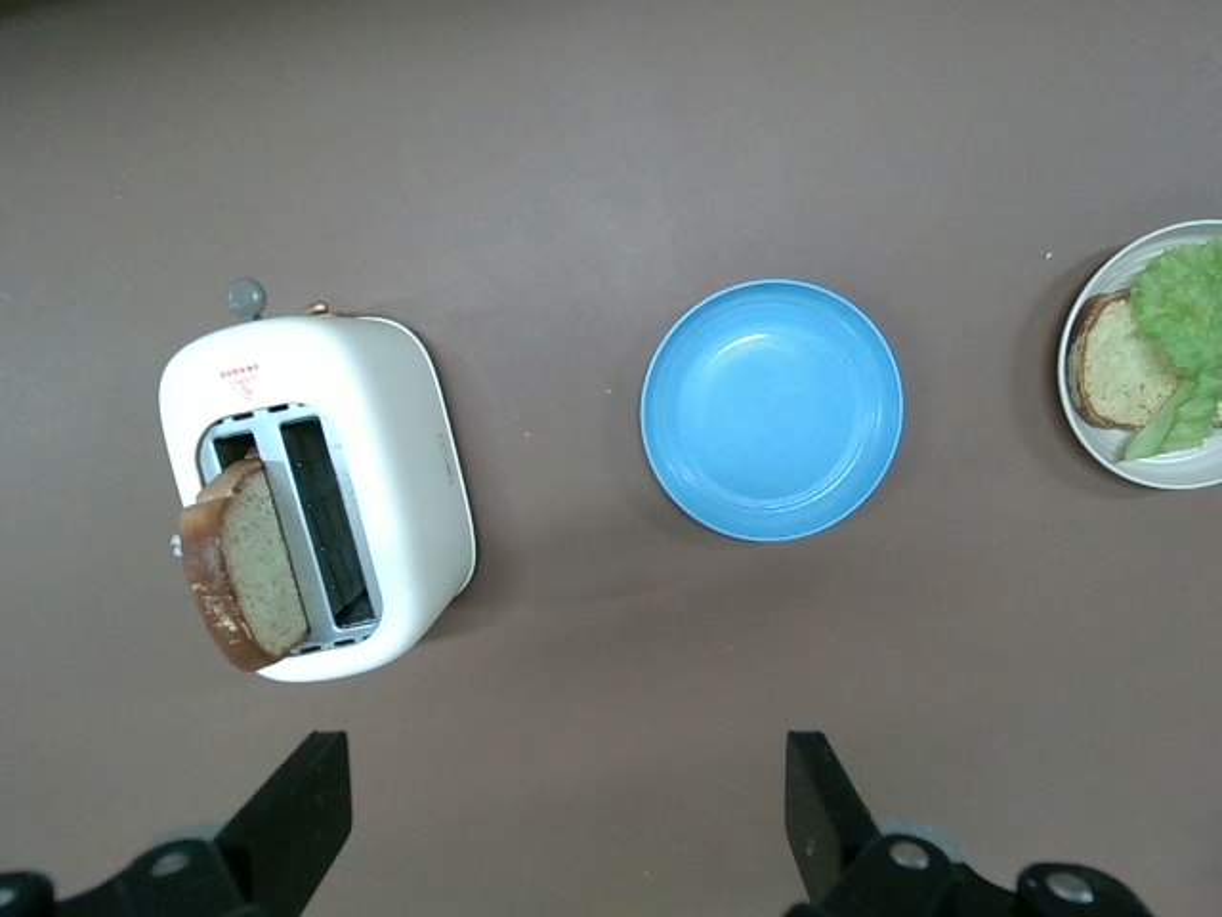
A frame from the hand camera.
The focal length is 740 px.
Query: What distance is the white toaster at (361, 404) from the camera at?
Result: I'd estimate 17.1 inches.
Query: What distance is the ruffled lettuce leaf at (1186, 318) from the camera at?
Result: I'd estimate 21.4 inches.
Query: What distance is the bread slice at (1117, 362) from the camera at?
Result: I'd estimate 21.8 inches.
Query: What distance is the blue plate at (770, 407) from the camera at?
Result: I'd estimate 22.8 inches.
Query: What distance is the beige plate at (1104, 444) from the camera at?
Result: I'd estimate 22.4 inches.
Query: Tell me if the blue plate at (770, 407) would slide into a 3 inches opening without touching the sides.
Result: no
